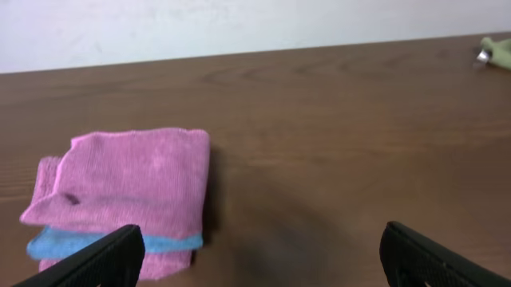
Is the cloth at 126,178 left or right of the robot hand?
Left.
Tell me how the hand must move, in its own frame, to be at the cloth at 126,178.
130 mm left, 72 mm down, 144 mm forward.
